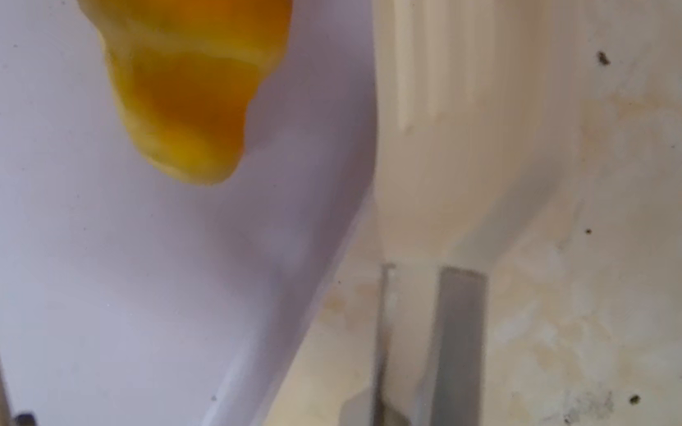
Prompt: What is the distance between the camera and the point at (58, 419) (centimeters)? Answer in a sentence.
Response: Relative to the camera, the point at (58, 419) sits at a depth of 13.8 centimeters.

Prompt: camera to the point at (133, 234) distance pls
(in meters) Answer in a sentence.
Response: The z-distance from the camera to the point at (133, 234) is 0.134 meters.

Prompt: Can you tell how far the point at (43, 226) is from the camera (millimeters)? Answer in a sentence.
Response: Measured from the camera, the point at (43, 226) is 124 millimeters away.

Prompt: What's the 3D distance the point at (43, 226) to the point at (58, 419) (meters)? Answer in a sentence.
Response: distance from the point at (43, 226) to the point at (58, 419) is roughly 0.049 meters

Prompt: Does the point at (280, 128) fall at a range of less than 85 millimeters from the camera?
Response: nope

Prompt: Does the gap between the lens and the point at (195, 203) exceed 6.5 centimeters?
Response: yep

